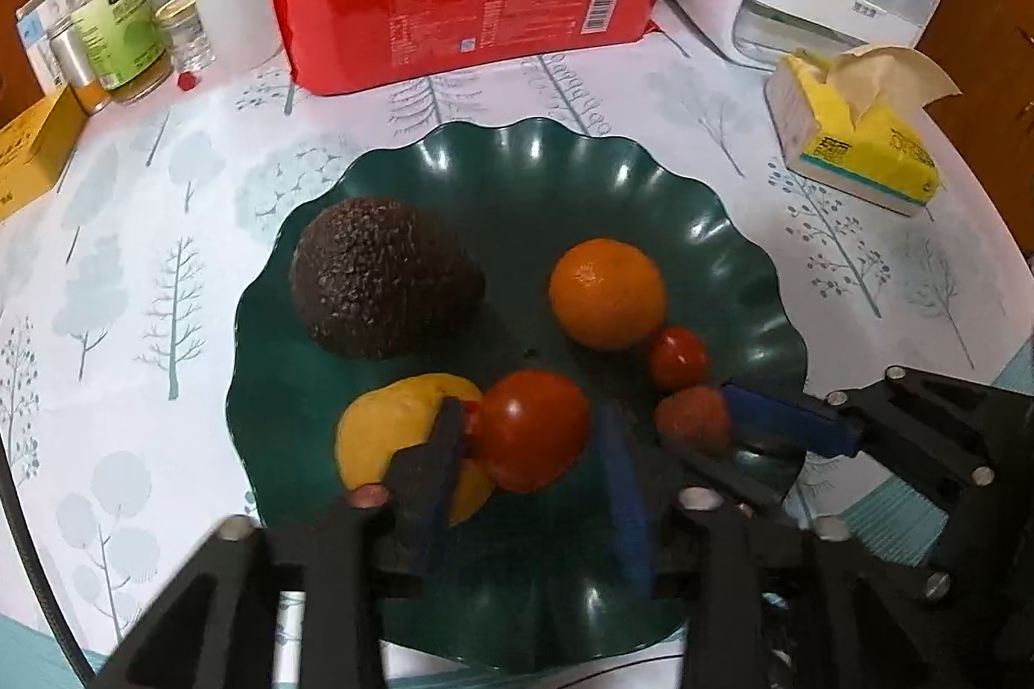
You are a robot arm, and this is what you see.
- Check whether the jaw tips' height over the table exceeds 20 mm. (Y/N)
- Y.
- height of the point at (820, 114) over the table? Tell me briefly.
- Measured up from the table, the point at (820, 114) is at 47 mm.
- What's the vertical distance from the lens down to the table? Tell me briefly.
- The lens's height over the table is 181 mm.
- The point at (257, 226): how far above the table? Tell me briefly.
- Measured up from the table, the point at (257, 226) is at 0 mm.
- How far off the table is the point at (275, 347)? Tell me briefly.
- Relative to the table, the height of the point at (275, 347) is 19 mm.
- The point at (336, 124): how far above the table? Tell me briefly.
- The point at (336, 124) is 0 mm above the table.
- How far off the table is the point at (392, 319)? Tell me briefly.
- Measured up from the table, the point at (392, 319) is at 47 mm.
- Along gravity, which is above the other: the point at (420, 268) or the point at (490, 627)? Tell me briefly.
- Of the point at (420, 268) and the point at (490, 627), the point at (420, 268) is higher.
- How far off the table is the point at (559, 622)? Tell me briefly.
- The point at (559, 622) is 17 mm above the table.
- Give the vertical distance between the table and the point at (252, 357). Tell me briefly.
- Relative to the table, the height of the point at (252, 357) is 22 mm.
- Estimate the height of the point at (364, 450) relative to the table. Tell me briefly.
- Measured up from the table, the point at (364, 450) is at 48 mm.
